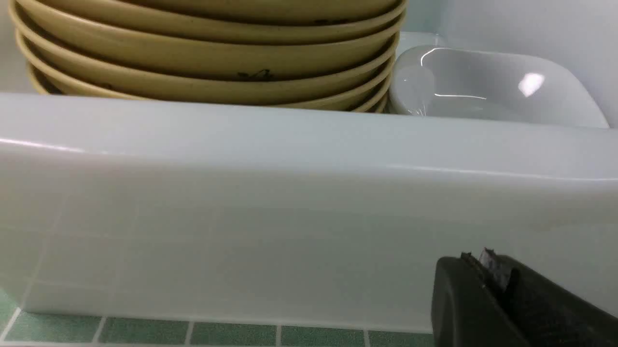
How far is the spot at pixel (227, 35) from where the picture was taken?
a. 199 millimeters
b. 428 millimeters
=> a.
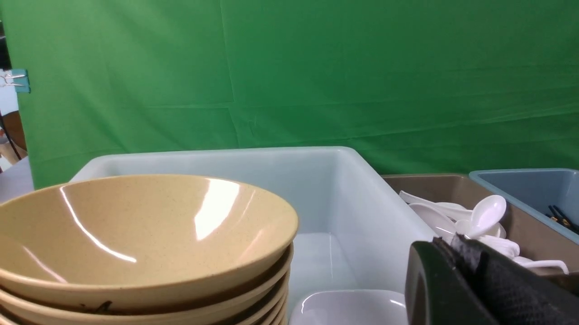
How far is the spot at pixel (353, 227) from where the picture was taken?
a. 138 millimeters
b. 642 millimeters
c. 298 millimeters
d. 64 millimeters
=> b.
